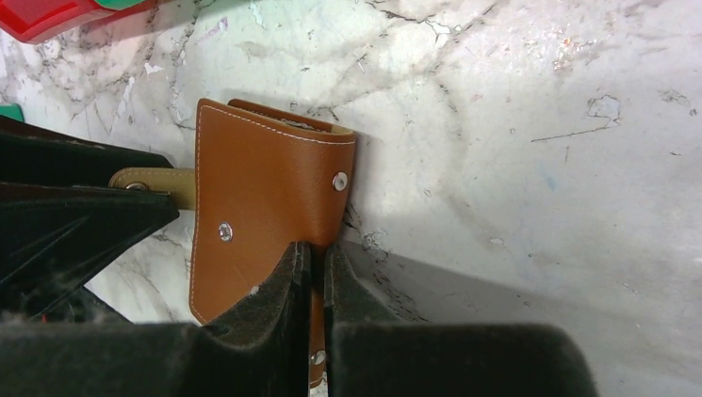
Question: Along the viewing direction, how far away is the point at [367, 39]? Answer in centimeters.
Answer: 13.4 cm.

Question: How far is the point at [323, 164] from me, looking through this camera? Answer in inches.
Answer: 5.3 in or so.

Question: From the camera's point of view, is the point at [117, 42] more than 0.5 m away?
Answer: nope

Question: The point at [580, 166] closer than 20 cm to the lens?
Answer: yep

